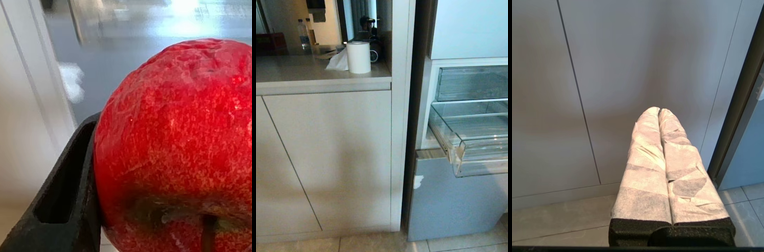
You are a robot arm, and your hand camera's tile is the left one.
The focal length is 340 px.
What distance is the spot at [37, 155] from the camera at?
~102.9 centimeters
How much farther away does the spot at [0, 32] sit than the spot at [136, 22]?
~27.8 centimeters
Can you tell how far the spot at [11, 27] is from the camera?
~71.7 centimeters
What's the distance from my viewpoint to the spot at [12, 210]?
~126.3 centimeters
